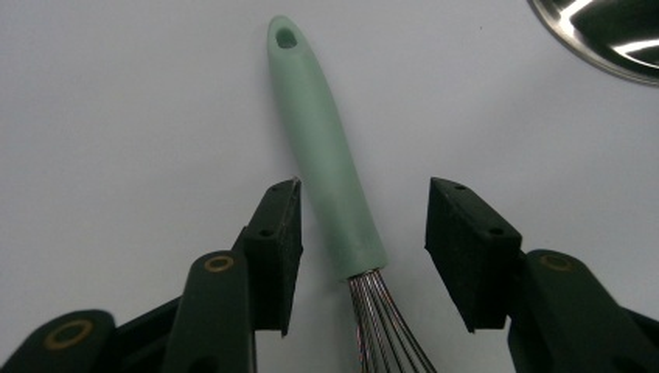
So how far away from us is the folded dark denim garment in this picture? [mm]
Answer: No folded dark denim garment in view, so I can't say.
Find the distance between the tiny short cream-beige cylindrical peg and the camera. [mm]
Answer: I can't see the tiny short cream-beige cylindrical peg here.
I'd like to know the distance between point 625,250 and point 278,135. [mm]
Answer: 168 mm
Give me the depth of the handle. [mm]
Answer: 136 mm
